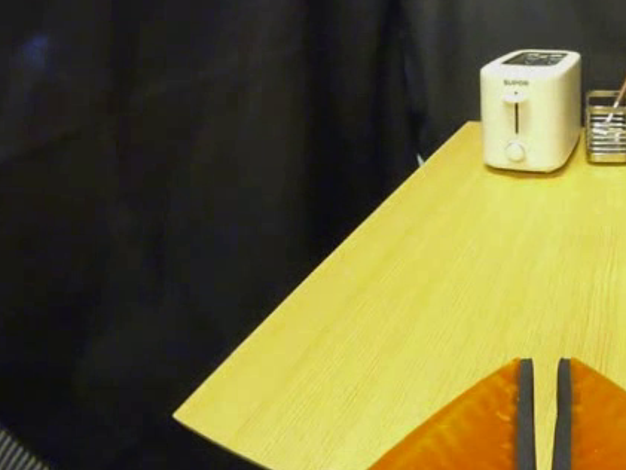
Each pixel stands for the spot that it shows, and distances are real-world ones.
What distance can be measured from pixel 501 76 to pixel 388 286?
0.342m

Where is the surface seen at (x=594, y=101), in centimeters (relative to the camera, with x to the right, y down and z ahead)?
(40.9, -22.6, 58.9)

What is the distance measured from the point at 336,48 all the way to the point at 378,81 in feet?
0.431

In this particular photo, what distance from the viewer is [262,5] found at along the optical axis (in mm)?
584

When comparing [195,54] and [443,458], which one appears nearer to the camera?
[443,458]

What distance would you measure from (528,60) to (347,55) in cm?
30.3

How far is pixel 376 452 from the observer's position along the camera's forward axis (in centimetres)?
29.7

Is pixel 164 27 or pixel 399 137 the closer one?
pixel 164 27

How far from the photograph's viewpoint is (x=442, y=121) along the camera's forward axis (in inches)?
34.35

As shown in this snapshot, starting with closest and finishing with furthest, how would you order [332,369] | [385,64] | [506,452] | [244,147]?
[506,452]
[332,369]
[244,147]
[385,64]

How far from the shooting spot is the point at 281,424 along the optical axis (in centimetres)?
34.0

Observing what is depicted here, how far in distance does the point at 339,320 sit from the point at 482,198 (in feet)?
0.874

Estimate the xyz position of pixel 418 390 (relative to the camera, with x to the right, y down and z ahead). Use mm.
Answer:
(67, 132, 335)

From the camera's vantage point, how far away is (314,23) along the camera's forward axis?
2.172 ft

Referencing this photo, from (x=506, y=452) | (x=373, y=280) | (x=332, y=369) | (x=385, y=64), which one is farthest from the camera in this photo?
(x=385, y=64)

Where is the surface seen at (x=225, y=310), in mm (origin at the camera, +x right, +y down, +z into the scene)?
(-138, 123, 693)

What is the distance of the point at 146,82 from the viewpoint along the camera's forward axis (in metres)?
0.519

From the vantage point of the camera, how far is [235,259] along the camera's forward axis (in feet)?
2.246

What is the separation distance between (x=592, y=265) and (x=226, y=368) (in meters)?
0.359

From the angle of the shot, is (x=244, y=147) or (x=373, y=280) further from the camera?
(x=244, y=147)

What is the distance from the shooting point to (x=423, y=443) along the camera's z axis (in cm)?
10.1

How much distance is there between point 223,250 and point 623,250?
0.507 metres

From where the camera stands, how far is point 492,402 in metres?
0.113
